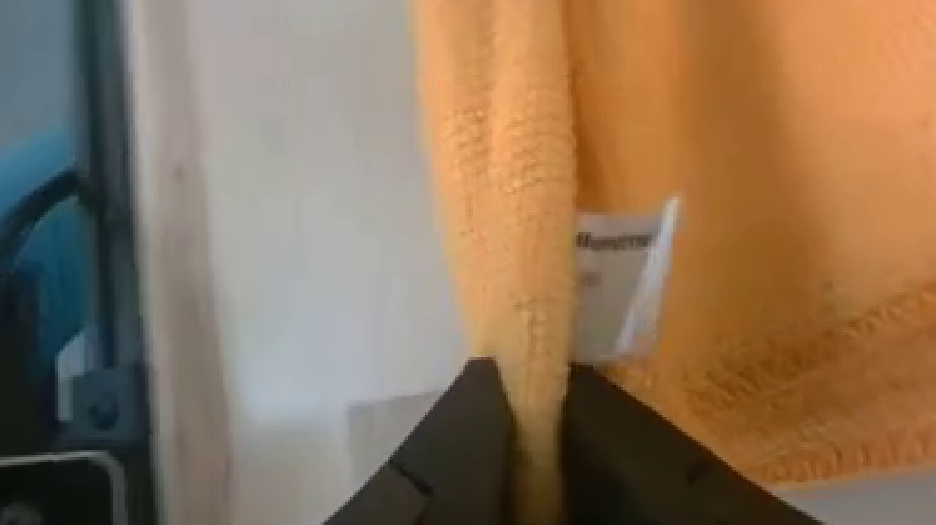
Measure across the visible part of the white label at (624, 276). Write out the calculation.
Physical size ≈ 1.9 cm
Endpoints: (621, 357), (627, 215)
Size in the image = sqrt((627 - 621)^2 + (357 - 215)^2) = 142 px
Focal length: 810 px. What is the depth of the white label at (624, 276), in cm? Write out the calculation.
Distance from the camera = focal length * physical size / size in the image = 810 * 1.9 / 142 = 10.8 cm
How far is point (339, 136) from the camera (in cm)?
16.0
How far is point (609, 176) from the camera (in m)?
0.123
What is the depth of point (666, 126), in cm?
12.2
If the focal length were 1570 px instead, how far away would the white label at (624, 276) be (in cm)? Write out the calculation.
Distance from the camera = focal length * physical size / size in the image = 1570 * 1.9 / 142 = 21.0 cm
